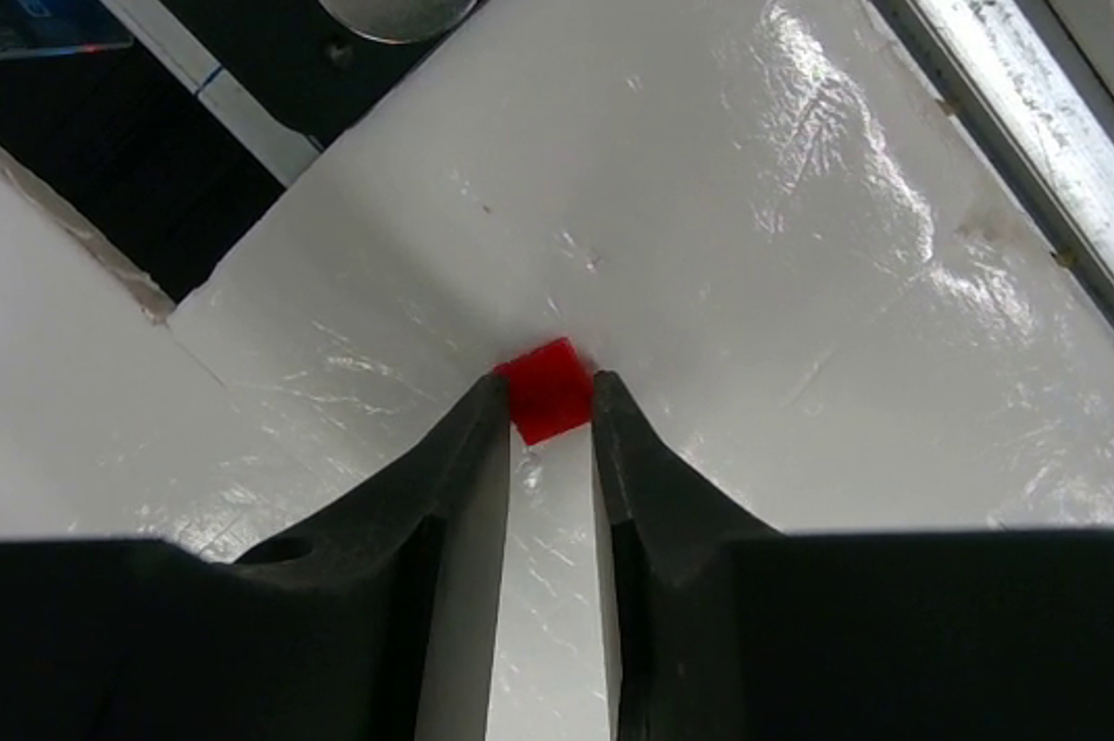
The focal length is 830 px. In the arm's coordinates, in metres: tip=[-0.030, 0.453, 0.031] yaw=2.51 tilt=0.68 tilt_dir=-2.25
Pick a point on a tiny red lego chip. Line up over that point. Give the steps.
Tiny red lego chip: at (550, 388)
Going straight down, the gripper lands at: (551, 388)
Error right in the picture ≈ 0.000 m
Error up in the picture ≈ 0.000 m
Picture right, in the arm's axes = (cos(yaw), sin(yaw)) = (cos(2.51), sin(2.51)) = (-0.807, 0.590)
Picture up, in the arm's axes = (-sin(yaw), cos(yaw)) = (-0.590, -0.807)
Move = error right × picture right + error up × picture up = 0.000 × (-0.807, 0.590) + 0.000 × (-0.590, -0.807) = (0.000, 0.000) m
Goal = tip + move = (-0.030, 0.453) + (0.000, 0.000) = (-0.030, 0.453) m
Distance to move = √(0.000² + 0.000²) = 0.000 m
Lined up before the move (within 0.02 m)? 0.000 < 0.02, so yes
